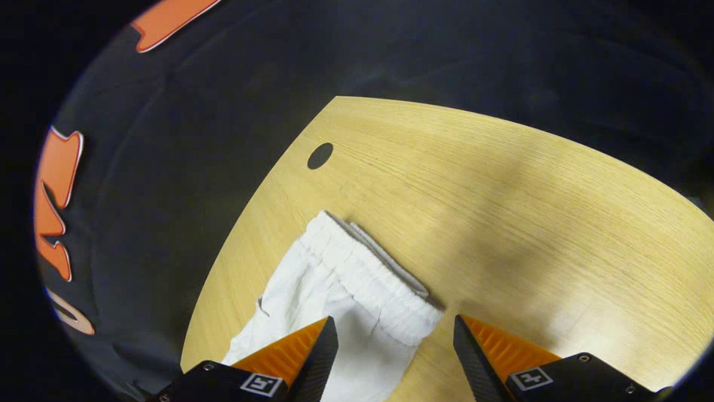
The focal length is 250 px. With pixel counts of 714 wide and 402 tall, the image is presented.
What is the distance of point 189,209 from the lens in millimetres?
410

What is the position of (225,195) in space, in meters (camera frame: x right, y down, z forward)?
(-0.276, -0.018, 0.453)

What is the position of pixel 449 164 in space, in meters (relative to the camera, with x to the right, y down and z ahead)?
(0.097, -0.045, 0.239)

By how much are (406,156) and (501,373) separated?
0.865ft

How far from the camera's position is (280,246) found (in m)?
0.33

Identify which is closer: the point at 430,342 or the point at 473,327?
the point at 473,327

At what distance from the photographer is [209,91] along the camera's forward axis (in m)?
0.34

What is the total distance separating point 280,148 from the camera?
1.627 ft

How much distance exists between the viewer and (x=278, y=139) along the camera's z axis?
19.05 inches

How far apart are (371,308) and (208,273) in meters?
0.50

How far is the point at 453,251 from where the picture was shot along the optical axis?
0.18 m

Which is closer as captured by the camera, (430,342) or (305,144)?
(430,342)

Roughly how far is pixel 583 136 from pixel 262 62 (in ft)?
2.68

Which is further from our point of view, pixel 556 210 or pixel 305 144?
pixel 305 144

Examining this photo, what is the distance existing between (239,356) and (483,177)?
41.6 cm

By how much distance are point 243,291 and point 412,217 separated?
0.980ft

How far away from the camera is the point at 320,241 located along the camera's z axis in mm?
223

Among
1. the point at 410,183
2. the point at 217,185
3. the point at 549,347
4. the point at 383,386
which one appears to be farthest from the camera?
the point at 217,185

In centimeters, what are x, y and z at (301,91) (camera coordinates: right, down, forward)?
(-12.3, -26.3, 45.7)

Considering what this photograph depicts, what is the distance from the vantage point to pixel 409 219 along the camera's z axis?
0.23 m

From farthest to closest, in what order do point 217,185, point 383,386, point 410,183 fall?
1. point 217,185
2. point 410,183
3. point 383,386

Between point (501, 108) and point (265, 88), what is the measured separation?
538 mm

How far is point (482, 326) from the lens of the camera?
10.5cm
